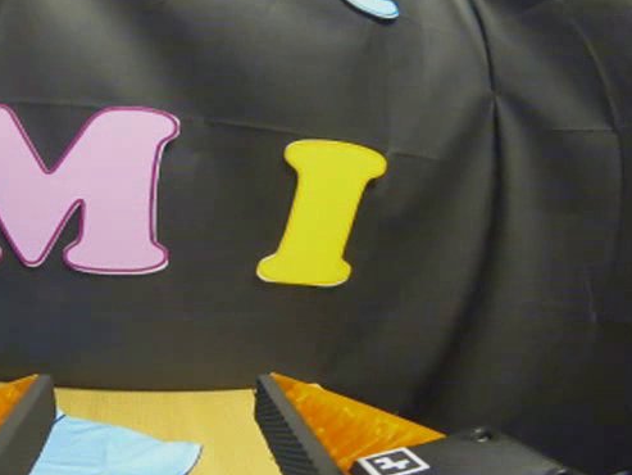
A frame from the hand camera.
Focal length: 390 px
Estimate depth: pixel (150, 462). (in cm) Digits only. 43.8
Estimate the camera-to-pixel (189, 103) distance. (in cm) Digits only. 49.8
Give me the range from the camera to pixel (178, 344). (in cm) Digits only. 61.4
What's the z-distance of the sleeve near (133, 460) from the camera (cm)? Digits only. 43.1
